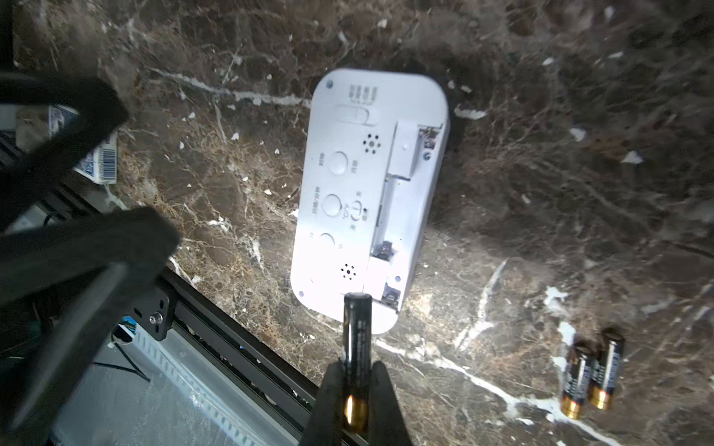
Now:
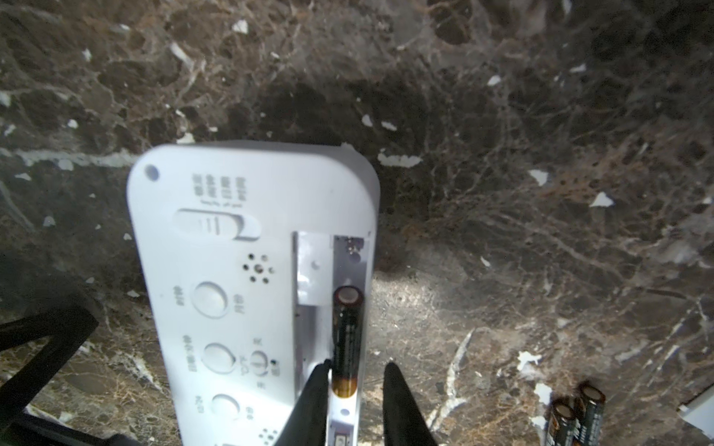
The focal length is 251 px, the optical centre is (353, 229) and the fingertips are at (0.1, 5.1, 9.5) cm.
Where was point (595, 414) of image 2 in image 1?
[614, 353]
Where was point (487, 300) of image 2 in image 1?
[524, 233]
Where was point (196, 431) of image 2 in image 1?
[301, 260]
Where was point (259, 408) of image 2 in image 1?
[347, 245]
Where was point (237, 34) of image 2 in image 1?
[379, 28]
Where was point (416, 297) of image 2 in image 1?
[464, 222]
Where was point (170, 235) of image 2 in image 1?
[328, 119]
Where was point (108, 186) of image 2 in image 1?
[276, 117]
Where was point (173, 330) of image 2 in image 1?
[311, 182]
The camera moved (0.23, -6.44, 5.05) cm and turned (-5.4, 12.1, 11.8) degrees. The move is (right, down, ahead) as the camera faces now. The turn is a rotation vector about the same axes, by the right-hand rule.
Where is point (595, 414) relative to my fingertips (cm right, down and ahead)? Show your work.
Match in image 1: (614, 353)
Lens distortion: small
Corrected for the turn = (614, 353) rotated by (5.4, -12.1, -11.8) degrees = (530, 267)
Parallax in y = 267 − 414 = -147 px
Pixels from centre = 267 − 229 = 38 px
Depth = (focal length × move down − pixels from centre × move ahead) ÷ parallax = (251 × (-6.44) − 38 × 5.05) ÷ (-147) = (-1616.44 − 191.9) ÷ (-147) = -1808.34 ÷ (-147) = 12.3 cm
Right of the camera ≈ 12.0 cm
Down from the camera ≈ 8.5 cm
From the fingertips = (right, down, depth) − fingertips = (12.0, 8.5, 12.3) − (0.1, 5.1, 9.5) = (11.9, 3.4, 2.8) cm
If I closed now, would that point be between the fingertips? no
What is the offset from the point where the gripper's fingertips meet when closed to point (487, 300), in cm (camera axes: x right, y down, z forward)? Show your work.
Match in image 1: (524, 233)
Lens distortion: small
Corrected for the turn = (524, 233) rotated by (5.4, -12.1, -11.8) degrees = (452, 184)
Parallax in y = 184 − 300 = -116 px
Pixels from centre = 184 − 229 = -45 px
Depth = (focal length × move down − pixels from centre × move ahead) ÷ parallax = (251 × (-6.44) − (-45) × 5.05) ÷ (-116) = (-1616.44 − (-227.25)) ÷ (-116) = -1389.19 ÷ (-116) = 12.0 cm
Right of the camera ≈ 6.4 cm
Down from the camera ≈ 3.2 cm
From the fingertips = (right, down, depth) − fingertips = (6.4, 3.2, 12.0) − (0.1, 5.1, 9.5) = (6.3, -1.9, 2.5) cm
If I closed now, would that point be between the fingertips? no
